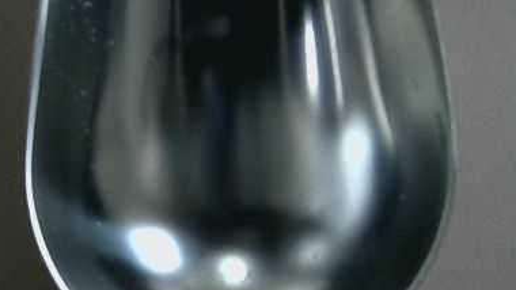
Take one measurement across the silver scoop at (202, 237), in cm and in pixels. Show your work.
Actual size ≈ 8.8 cm
Edge pixels: (37, 237), (439, 237)
Size in the image = 439 - 37 = 402 px
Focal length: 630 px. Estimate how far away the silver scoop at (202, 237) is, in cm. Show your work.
Distance from the camera = focal length × actual size / size in the image = 630 × 8.8 / 402 = 13.8 cm
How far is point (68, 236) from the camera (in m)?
0.140
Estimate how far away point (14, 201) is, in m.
0.190
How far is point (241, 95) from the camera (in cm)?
13.8
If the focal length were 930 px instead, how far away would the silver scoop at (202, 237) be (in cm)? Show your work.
Distance from the camera = focal length × actual size / size in the image = 930 × 8.8 / 402 = 20.4 cm
